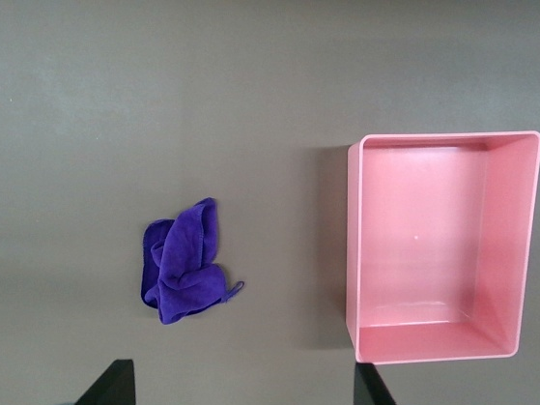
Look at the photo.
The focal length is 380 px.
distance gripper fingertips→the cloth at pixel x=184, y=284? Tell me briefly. About 400 mm.
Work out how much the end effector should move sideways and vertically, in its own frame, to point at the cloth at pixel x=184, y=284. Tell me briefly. Shift 115 mm left and 59 mm down.
